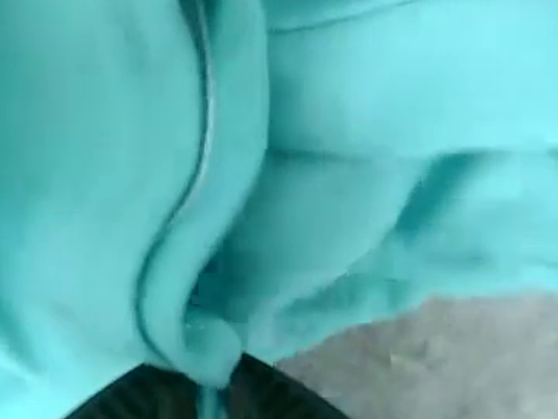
* **sensor-to-pixel (222,351) distance:** 5.0 inches
* **pixel (341,360) depth estimate:** 7.6 inches
* **pixel (341,47) observed depth:** 5.0 inches
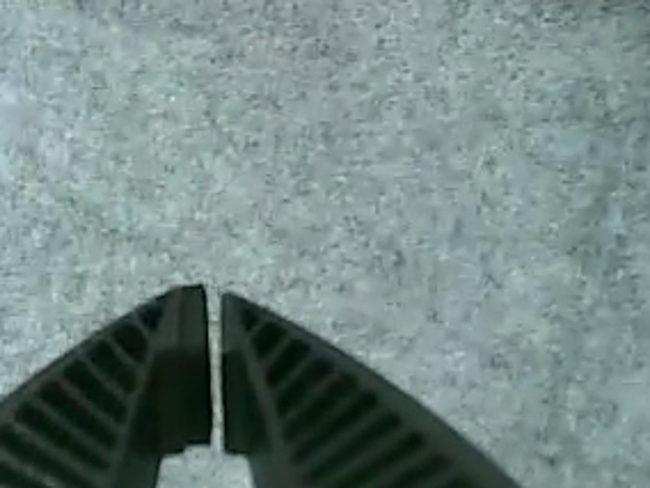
* **sensor-to-pixel (159,434) distance:** 4.7 inches
* **pixel (129,399) depth estimate:** 4.4 inches
* **pixel (646,115) observed depth:** 9.8 inches
